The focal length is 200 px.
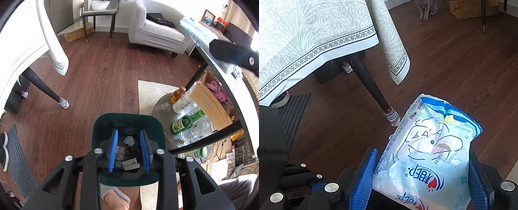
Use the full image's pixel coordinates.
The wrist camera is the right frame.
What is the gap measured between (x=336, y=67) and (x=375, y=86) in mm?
568

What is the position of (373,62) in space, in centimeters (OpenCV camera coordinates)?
(-10.0, -26.7, 121.2)

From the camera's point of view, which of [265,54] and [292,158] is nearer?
[265,54]

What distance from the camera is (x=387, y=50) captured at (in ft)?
1.651

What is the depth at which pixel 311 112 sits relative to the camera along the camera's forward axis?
40.84 inches

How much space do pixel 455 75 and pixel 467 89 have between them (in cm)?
12.5

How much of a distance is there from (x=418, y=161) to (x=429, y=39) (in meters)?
1.265

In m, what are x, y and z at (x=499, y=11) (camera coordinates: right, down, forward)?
(0.924, -0.809, 1.327)

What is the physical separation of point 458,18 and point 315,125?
1304mm

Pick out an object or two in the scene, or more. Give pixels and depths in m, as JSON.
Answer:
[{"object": "pale green cloth", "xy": [270, 18], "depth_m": 0.323}, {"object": "grey cat", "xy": [426, 0], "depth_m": 1.344}]

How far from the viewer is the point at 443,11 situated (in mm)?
1548

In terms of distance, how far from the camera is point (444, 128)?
111 mm

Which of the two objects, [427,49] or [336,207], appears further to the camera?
[427,49]

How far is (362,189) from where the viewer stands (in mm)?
90

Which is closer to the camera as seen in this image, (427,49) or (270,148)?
(270,148)

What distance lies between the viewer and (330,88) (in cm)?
113.7

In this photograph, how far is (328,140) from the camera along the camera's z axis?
87.8cm

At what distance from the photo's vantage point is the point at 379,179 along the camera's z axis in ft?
0.344
